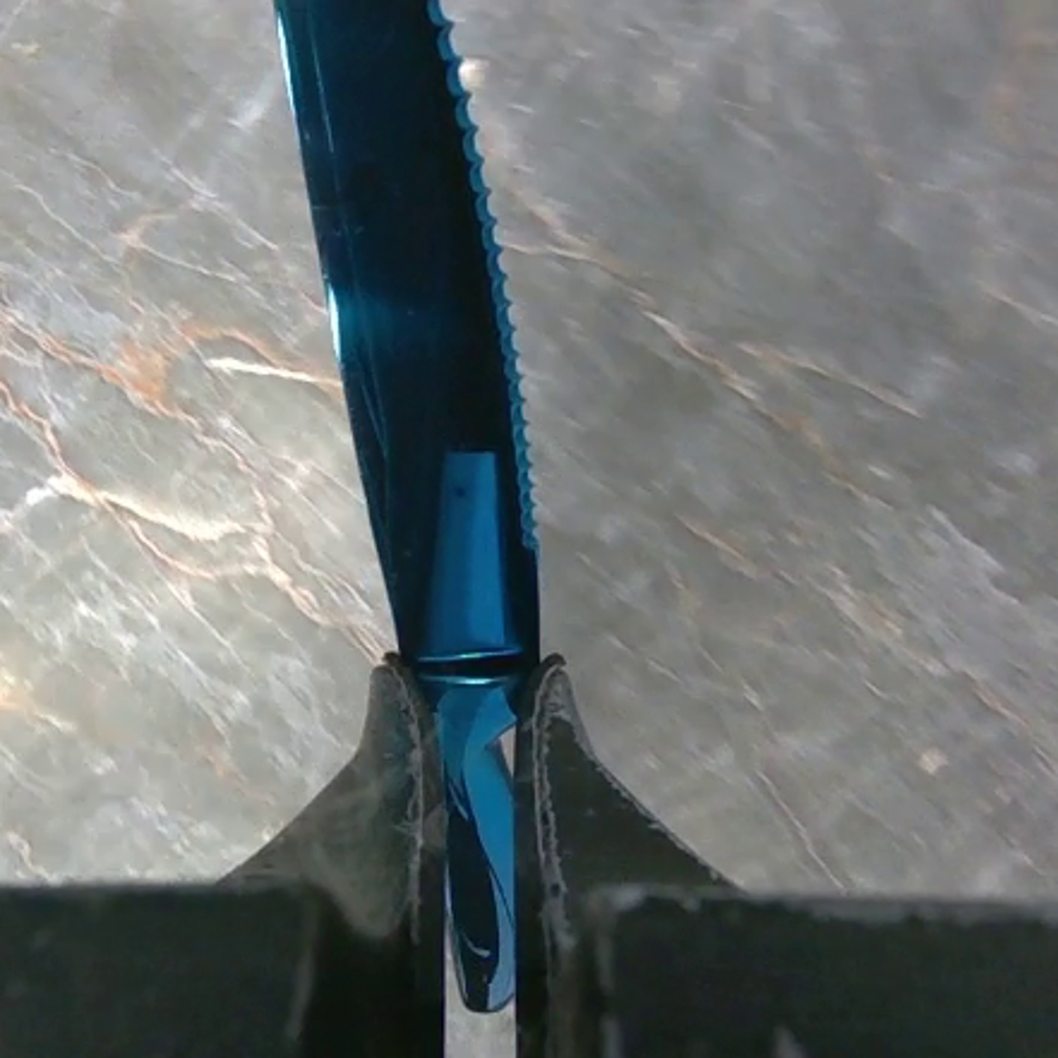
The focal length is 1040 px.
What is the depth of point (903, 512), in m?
0.200
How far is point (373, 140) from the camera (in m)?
0.100
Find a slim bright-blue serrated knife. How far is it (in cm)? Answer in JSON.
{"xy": [380, 101], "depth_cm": 9.9}
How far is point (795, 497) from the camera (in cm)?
19.9
